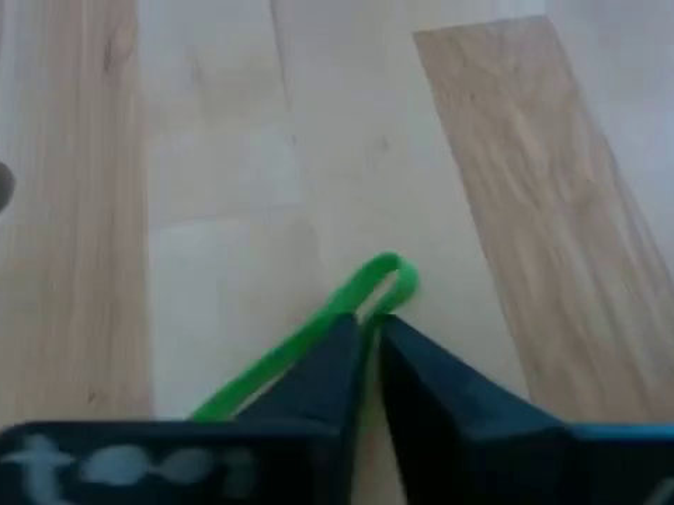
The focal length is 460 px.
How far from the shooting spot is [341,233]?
0.11 meters

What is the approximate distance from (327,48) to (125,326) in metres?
0.09

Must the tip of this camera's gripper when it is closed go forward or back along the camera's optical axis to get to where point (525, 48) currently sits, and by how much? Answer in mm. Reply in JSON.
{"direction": "forward", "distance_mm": 26}

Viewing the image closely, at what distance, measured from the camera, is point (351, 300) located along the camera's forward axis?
0.351 ft

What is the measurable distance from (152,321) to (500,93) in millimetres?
111

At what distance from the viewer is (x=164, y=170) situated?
117 mm

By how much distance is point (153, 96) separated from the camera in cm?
12.5

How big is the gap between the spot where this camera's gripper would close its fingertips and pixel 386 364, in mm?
15

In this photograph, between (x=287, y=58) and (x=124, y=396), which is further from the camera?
(x=287, y=58)

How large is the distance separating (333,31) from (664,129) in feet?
0.32

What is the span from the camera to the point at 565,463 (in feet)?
0.13

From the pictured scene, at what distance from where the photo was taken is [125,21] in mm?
132

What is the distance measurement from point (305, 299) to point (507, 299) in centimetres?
4.8

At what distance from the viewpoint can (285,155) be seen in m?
0.12

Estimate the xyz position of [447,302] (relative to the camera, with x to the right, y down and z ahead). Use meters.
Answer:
(0.026, 0.012, 0.107)

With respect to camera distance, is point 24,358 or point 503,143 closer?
point 24,358

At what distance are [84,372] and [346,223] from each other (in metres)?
0.07

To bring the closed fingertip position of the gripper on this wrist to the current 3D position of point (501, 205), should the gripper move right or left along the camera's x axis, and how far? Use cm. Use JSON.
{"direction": "right", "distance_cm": 3.3}

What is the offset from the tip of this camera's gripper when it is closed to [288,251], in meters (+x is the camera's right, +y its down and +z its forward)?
(-0.021, -0.021, 0.001)

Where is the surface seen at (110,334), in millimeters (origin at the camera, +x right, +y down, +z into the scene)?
(-51, 19, 102)

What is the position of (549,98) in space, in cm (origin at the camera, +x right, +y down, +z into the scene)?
(6.1, -4.4, 13.0)

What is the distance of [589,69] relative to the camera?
134 mm

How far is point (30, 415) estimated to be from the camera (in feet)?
0.32

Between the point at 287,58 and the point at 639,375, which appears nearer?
the point at 639,375
